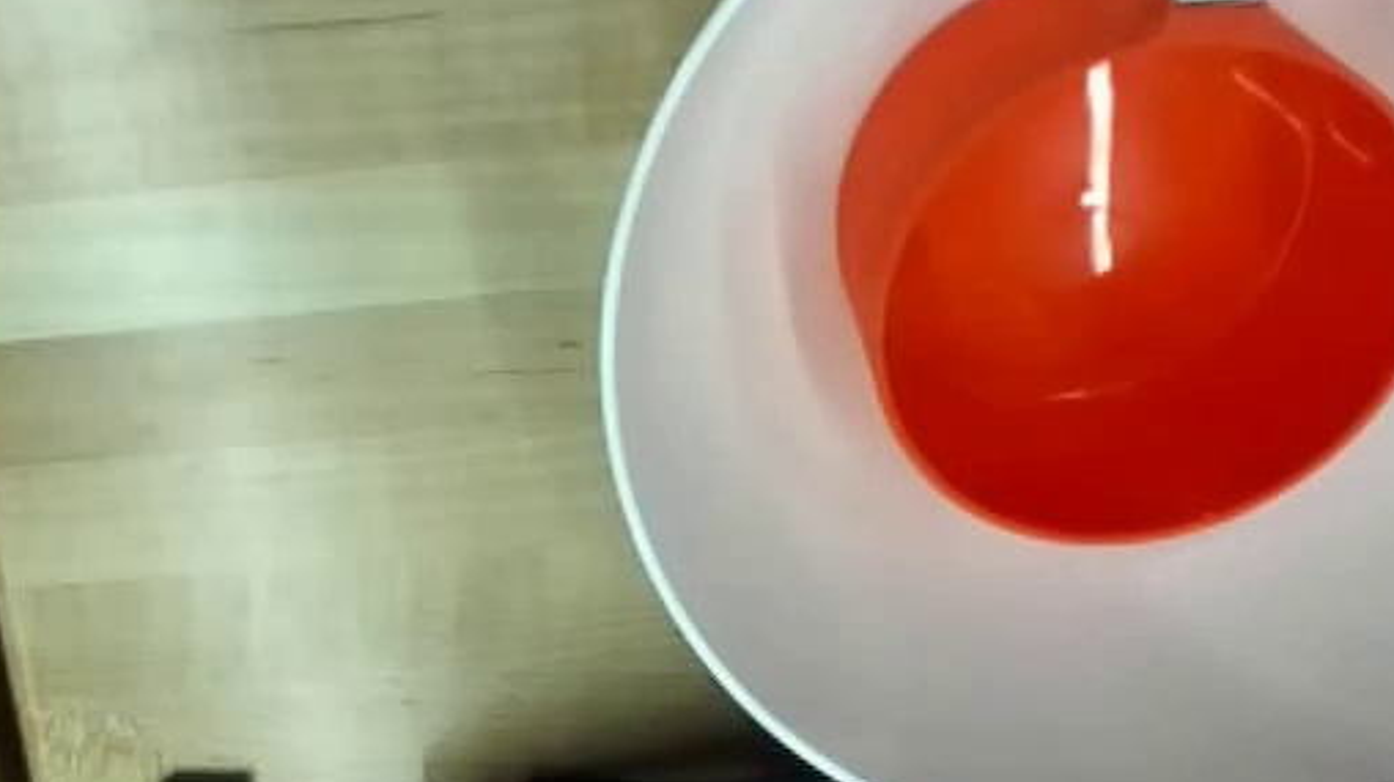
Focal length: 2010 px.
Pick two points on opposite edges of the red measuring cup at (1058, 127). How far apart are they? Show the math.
True size ≈ 7.9 cm
Opposite edges: (843, 175), (1342, 66)
Size in the image = √((1342 - 843)² + (175 - 66)²) = 511 px
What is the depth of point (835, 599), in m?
0.365
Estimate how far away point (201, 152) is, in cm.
38.6
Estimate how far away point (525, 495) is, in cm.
40.8
